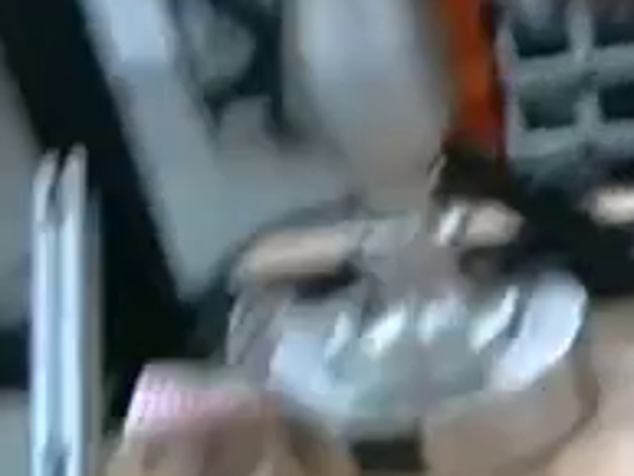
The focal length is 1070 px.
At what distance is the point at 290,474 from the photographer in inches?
16.27

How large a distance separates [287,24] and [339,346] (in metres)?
0.12

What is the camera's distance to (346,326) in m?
0.42

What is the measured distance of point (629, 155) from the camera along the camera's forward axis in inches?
82.53

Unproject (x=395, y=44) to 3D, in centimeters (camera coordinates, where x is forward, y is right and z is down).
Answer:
(37.1, 2.7, -6.5)

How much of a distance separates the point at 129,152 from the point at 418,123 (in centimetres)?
17.8

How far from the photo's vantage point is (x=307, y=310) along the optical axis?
0.47 m

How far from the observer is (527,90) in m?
2.12

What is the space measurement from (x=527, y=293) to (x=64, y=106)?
21.5 centimetres

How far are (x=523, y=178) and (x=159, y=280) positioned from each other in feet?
0.57

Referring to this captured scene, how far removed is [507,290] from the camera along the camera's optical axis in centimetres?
42.7

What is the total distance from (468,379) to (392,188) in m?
0.07

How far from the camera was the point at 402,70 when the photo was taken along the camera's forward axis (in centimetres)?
37.1

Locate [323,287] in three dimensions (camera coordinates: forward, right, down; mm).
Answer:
(495, 4, 22)

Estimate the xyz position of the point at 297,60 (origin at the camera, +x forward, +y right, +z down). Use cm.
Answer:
(38.1, -0.5, -5.9)

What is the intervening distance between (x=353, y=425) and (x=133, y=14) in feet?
0.70

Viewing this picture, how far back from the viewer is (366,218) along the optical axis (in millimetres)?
399

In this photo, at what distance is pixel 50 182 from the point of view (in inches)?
19.94
